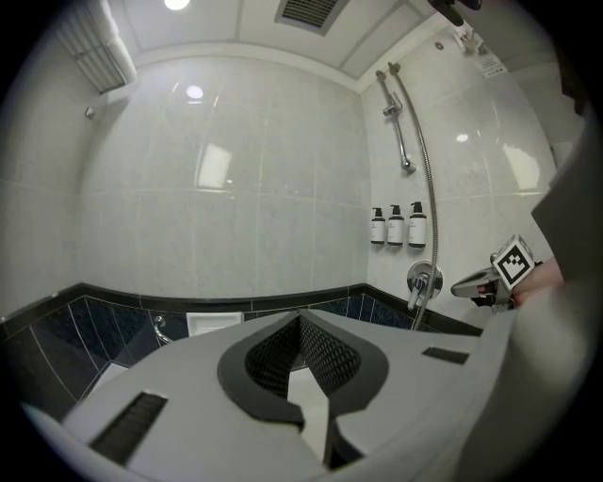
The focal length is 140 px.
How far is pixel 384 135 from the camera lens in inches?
22.37

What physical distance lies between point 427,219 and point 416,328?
17.12 inches

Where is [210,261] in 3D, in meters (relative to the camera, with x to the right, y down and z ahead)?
(-0.315, 0.082, 0.462)

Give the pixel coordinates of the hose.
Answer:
(429,187)

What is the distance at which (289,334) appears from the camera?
90mm

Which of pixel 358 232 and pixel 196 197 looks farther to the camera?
pixel 358 232

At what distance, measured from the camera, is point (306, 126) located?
554 millimetres

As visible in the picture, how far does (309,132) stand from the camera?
0.561m

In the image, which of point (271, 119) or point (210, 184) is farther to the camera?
point (271, 119)

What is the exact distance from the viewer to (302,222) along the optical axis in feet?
1.884

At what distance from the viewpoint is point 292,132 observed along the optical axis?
53.4 centimetres

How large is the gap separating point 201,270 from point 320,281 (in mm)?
491

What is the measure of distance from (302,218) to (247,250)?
25.1 cm

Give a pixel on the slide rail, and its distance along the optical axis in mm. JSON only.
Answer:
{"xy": [402, 148], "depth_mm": 448}

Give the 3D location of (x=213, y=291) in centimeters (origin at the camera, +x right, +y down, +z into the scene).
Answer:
(-31.8, 19.9, 46.9)

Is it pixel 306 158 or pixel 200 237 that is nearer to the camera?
pixel 200 237

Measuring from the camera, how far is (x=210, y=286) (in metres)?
0.465

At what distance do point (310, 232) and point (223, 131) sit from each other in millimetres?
542

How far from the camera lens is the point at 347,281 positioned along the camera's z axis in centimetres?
67.7
